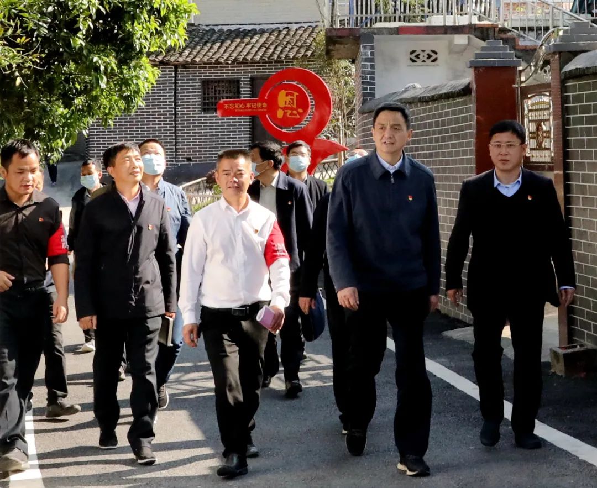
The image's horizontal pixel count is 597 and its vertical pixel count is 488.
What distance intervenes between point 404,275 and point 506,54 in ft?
18.3

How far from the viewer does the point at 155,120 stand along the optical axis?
3466 cm

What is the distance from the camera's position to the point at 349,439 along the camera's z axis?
611 cm

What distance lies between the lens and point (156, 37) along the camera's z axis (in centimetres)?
1536

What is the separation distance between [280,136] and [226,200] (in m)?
7.34

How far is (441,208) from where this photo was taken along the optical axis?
12680 mm

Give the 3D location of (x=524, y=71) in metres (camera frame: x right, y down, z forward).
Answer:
(2.28, -1.74, 10.54)

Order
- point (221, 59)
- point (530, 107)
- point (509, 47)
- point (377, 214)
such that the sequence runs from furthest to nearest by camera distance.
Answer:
point (221, 59) > point (509, 47) > point (530, 107) > point (377, 214)

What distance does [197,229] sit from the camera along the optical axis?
604 centimetres

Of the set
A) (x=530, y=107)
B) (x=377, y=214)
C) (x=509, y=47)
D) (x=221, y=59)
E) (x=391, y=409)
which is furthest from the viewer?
(x=221, y=59)

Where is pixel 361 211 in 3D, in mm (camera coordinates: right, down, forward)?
(352, -180, 5879)

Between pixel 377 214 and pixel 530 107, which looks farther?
pixel 530 107

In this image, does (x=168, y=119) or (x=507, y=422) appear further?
(x=168, y=119)

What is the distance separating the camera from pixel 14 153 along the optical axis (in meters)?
6.35

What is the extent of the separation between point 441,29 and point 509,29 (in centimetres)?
121

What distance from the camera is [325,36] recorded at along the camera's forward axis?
19219 millimetres

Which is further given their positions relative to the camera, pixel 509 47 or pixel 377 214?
pixel 509 47

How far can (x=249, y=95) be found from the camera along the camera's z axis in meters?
34.2

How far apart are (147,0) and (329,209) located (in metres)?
9.19

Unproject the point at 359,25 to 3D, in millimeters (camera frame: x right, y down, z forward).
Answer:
(1146, -4144, 19812)

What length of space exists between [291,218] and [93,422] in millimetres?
2155

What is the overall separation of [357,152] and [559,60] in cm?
361

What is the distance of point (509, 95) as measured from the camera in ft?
35.3
